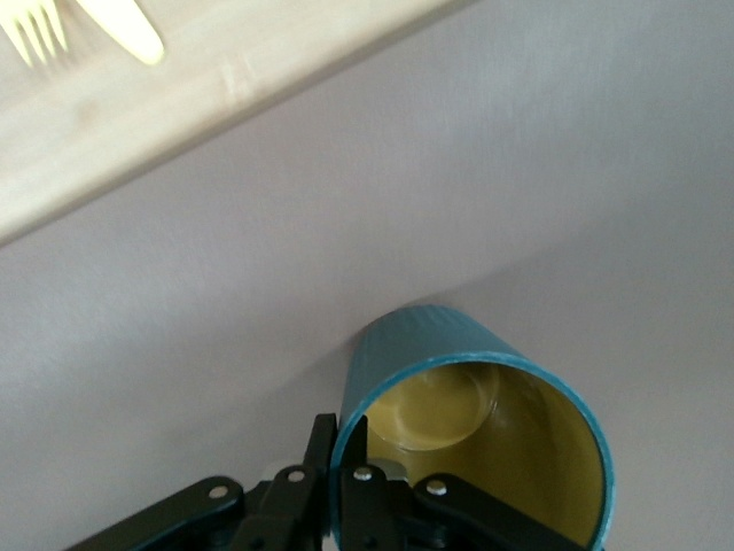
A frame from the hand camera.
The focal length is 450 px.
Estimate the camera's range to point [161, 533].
3.7 in

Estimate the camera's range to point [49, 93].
7.1 in

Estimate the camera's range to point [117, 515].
9.0 in

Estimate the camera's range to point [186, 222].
8.0 in

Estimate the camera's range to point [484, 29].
7.6 in

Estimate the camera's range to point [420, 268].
8.3 in

